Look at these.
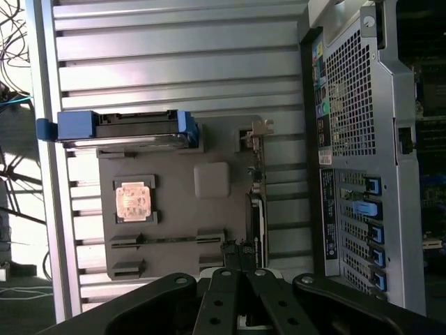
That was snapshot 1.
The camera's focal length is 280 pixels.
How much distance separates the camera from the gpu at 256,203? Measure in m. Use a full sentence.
The estimated depth of the gpu at 256,203 from the camera is 0.296 meters.

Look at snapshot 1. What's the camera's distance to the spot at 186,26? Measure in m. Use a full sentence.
Relative to the camera, the spot at 186,26 sits at a depth of 0.362 meters.

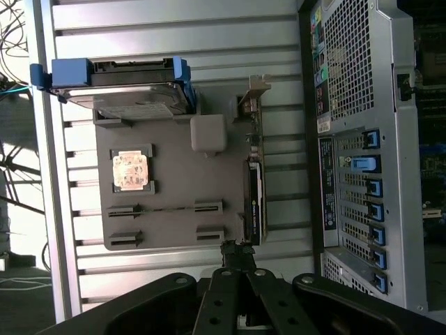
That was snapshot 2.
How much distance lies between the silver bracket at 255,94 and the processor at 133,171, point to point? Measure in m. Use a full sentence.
Taking depth into account, the silver bracket at 255,94 and the processor at 133,171 are 0.182 meters apart.

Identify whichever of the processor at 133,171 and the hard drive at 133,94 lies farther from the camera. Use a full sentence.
Of the processor at 133,171 and the hard drive at 133,94, the more distant from the viewpoint is the processor.

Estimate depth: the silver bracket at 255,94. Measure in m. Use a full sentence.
The distance between the lens and the silver bracket at 255,94 is 0.260 meters.

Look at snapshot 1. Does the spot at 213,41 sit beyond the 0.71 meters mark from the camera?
No

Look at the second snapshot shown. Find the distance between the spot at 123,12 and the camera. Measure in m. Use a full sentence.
The scene depth at the spot at 123,12 is 0.359 meters.

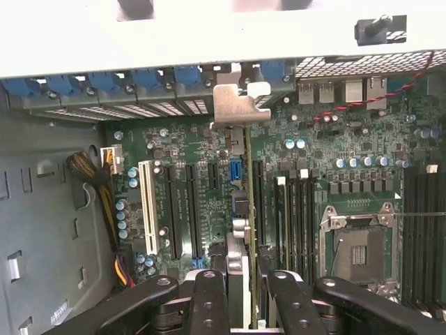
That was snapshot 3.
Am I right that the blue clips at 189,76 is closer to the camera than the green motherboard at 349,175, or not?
Yes

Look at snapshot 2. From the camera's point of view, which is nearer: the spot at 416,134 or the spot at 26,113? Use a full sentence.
Comparing the spot at 416,134 and the spot at 26,113, the smaller distance from the camera belongs to the spot at 416,134.

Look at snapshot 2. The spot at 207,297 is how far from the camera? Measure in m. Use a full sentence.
The depth of the spot at 207,297 is 0.088 meters.

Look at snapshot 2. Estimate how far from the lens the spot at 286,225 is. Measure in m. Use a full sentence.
The camera is separated from the spot at 286,225 by 0.373 meters.

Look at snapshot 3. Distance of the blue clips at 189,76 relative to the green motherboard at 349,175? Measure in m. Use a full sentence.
The estimated distance from the blue clips at 189,76 to the green motherboard at 349,175 is 0.192 meters.

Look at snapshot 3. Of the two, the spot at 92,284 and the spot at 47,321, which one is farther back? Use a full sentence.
Of the spot at 92,284 and the spot at 47,321, the one sitting further away is the spot at 92,284.

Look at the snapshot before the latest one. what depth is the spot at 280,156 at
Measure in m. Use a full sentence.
Seen from the camera, the spot at 280,156 lies at a depth of 0.370 meters.

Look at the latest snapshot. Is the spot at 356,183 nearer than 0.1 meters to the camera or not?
No

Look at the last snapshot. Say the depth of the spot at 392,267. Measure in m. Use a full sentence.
The camera's distance to the spot at 392,267 comes out to 0.267 meters.

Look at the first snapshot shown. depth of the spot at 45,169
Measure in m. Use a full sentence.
The range from the camera to the spot at 45,169 is 0.364 meters.

